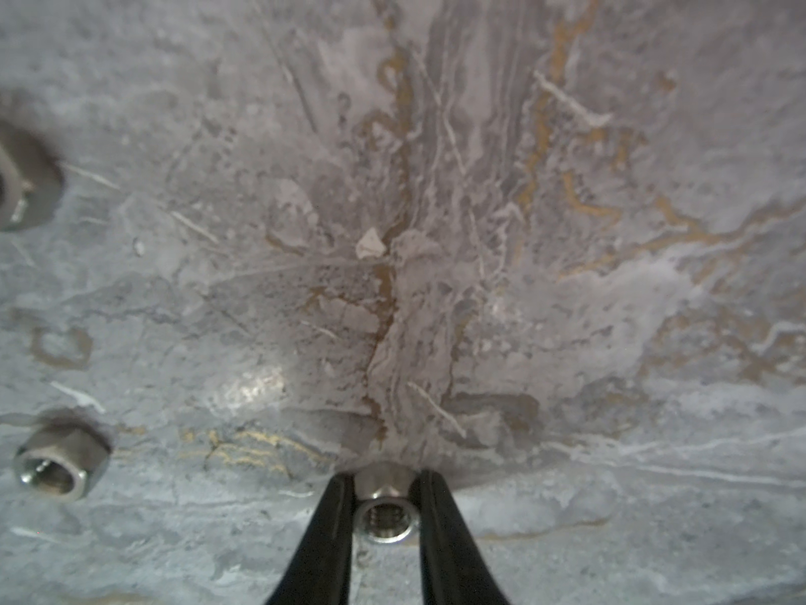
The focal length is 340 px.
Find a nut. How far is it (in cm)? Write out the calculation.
Location: (60, 461)
Endpoints: (46, 495), (74, 427)
Size in pixels = √((74 − 46)² + (495 − 427)²) = 74 px
Actual size ≈ 1.7 cm
Depth = focal length × actual size / size in pixels = 340 × 1.7 / 74 = 7.8 cm
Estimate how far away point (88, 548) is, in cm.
10.2
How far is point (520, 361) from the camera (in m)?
0.083
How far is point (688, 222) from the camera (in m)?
0.072
